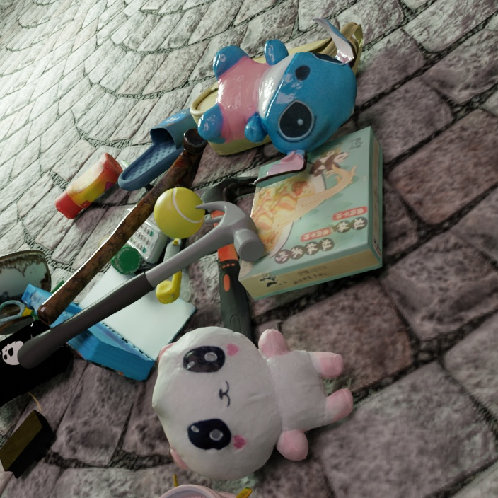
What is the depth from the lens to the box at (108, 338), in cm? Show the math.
Edge pixels: (28, 285), (164, 345)
Actual size parallel to the image plane: about 19.6 cm
Size in the image = sqrt((164 - 28)^2 + (345 - 285)^2) = 149 px
Focal length: about 650 px
Depth = focal length * actual size / size in the image = 650 * 19.6 / 149 = 85.5 cm
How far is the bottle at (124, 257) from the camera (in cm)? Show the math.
Edge pixels: (136, 248), (117, 271)
Actual size parallel to the image plane: about 4.4 cm
Size in the image = sqrt((136 - 117)^2 + (271 - 248)^2) = 30 px
Depth = focal length * actual size / size in the image = 650 * 4.4 / 30 = 95.3 cm
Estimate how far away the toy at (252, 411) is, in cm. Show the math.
Edge pixels: (151, 403), (352, 403)
Actual size parallel to the image plane: about 18.3 cm
Size in the image = 352 - 151 = 201 px
Depth = focal length * actual size / size in the image = 650 * 18.3 / 201 = 59.2 cm
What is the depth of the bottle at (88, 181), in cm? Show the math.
Edge pixels: (59, 212), (117, 161)
Actual size parallel to the image plane: about 13.8 cm
Size in the image = sqrt((117 - 59)^2 + (212 - 161)^2) = 77 px
Depth = focal length * actual size / size in the image = 650 * 13.8 / 77 = 116.5 cm
